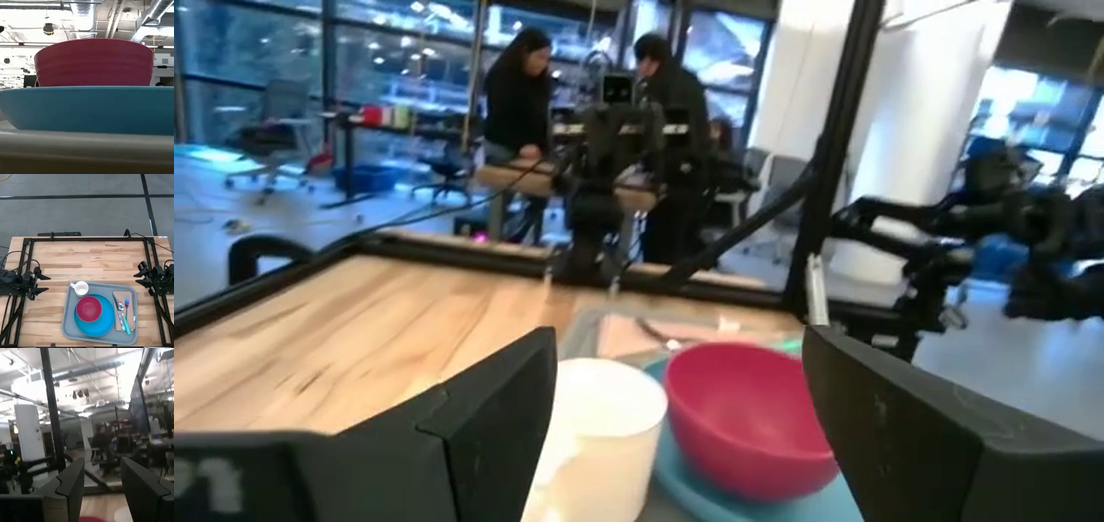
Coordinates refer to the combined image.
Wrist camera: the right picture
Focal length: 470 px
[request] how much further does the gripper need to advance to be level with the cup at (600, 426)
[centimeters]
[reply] Roughly 13.7 centimeters.
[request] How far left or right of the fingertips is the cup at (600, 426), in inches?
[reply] Close to 1.4 inches to the left.
